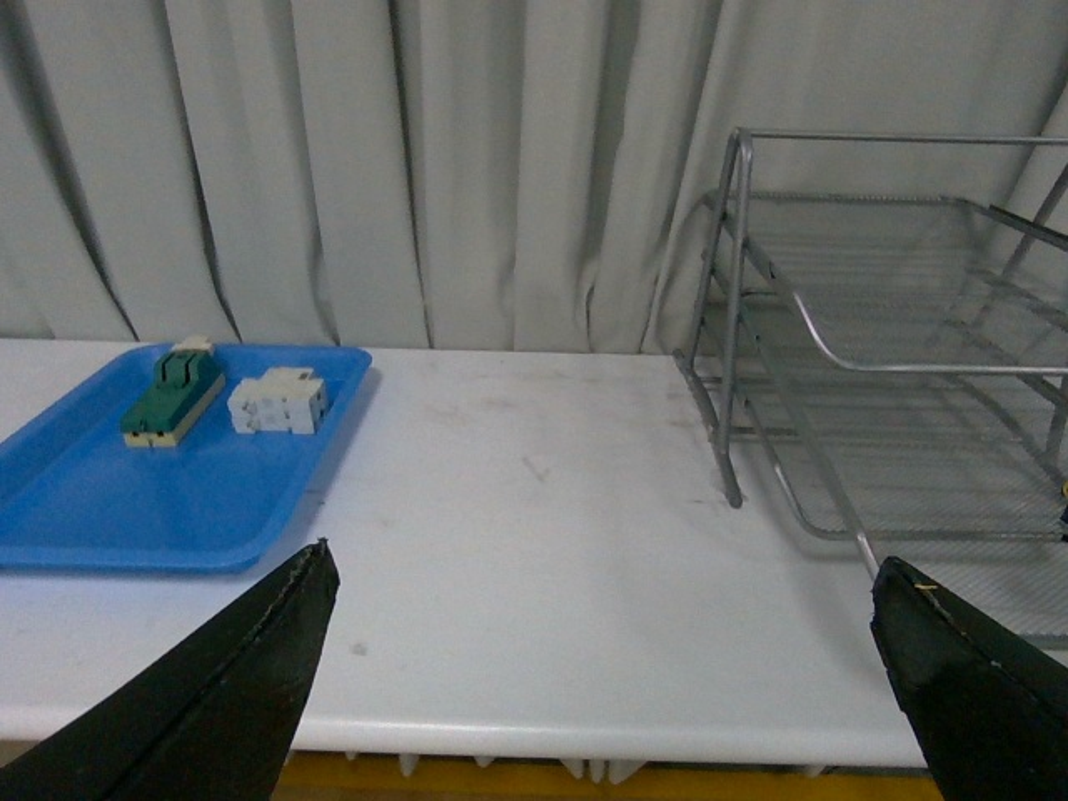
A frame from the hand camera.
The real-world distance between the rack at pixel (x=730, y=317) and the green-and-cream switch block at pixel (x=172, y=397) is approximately fifty-one centimetres.
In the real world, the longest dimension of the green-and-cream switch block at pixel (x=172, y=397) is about twelve centimetres.
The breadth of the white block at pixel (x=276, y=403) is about nine centimetres.
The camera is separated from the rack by fifty-four centimetres.
